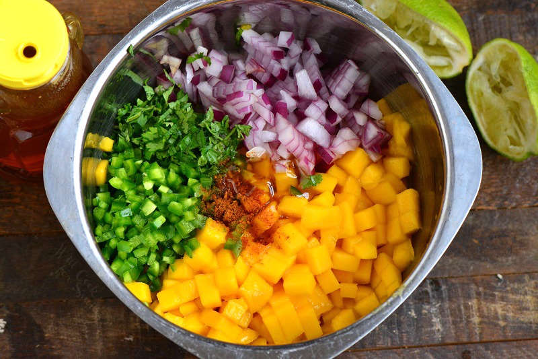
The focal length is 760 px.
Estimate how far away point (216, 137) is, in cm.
34.9
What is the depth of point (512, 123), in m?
0.380
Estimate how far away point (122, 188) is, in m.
0.340
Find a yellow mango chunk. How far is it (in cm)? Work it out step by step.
Pixel: (286, 316)
Opposite edges: (276, 294), (296, 337)
Apparent size = √((296 - 276)² + (337 - 294)²) = 47 px
Real size ≈ 2.1 cm
Distance from the camera = focal length × real size / apparent size = 760 × 2.1 / 47 = 34.0 cm
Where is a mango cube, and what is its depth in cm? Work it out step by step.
Pixel: (255, 291)
Opposite edges: (251, 270), (258, 310)
Apparent size = √((258 - 251)² + (310 - 270)²) = 41 px
Real size ≈ 1.8 cm
Distance from the camera = focal length × real size / apparent size = 760 × 1.8 / 41 = 33.4 cm
